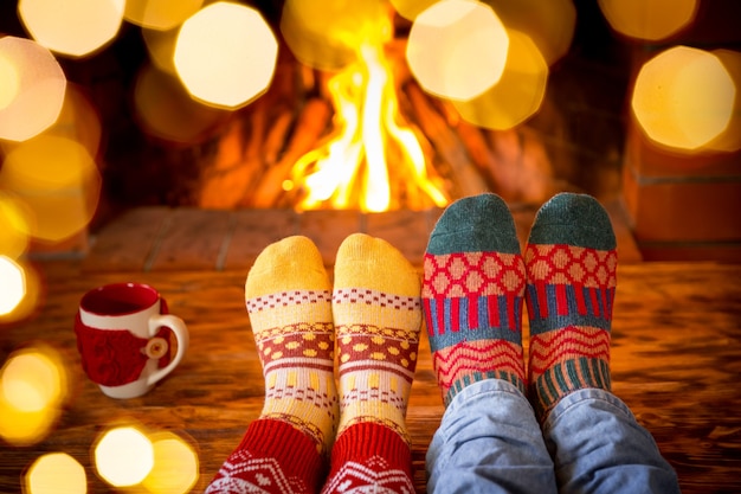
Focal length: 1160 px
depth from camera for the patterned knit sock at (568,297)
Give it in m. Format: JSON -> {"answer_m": 1.145}
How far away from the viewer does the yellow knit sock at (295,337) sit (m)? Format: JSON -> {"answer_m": 1.147}
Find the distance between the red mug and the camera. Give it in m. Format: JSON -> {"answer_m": 1.099}
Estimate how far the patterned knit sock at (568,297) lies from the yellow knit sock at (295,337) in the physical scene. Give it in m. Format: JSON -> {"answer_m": 0.272}
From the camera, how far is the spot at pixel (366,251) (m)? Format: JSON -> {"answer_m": 1.185}
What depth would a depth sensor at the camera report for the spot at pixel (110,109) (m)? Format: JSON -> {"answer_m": 1.546}
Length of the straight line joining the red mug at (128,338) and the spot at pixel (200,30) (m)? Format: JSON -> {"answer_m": 0.614}
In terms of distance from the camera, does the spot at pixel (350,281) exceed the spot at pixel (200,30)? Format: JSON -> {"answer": false}
